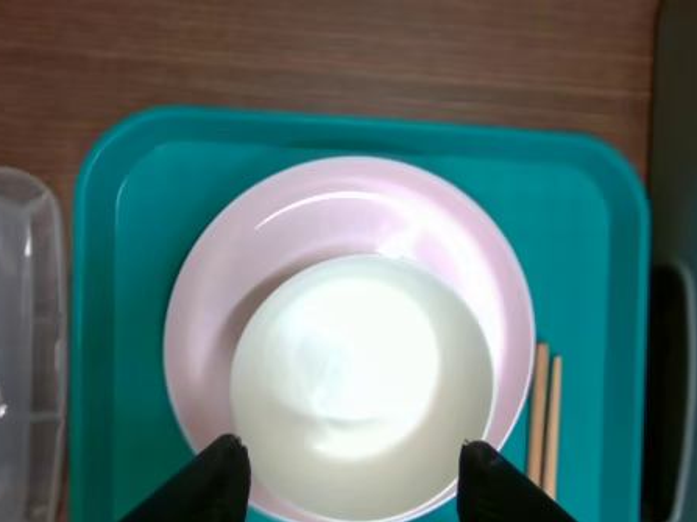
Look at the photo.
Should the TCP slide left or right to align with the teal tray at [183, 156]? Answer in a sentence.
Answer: Measured against the claw, the teal tray at [183, 156] lies left.
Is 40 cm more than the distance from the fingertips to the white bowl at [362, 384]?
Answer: yes
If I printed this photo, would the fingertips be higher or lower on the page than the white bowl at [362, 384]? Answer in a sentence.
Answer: In the photo, the fingertips appear lower than the white bowl at [362, 384].
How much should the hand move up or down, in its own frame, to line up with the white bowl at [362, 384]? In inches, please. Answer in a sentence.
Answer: The TCP, moving up or down in gripper coordinates to center on the white bowl at [362, 384], needs to go 3.7 in down.
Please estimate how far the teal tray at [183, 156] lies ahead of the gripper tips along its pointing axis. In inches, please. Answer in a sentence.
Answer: The along-axis distance from the fingertips to the teal tray at [183, 156] works out to 7.3 in.
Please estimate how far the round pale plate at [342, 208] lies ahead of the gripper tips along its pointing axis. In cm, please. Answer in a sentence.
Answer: Looking down the gripper's axis, the fingertips are behind the round pale plate at [342, 208] by 17.9 cm.
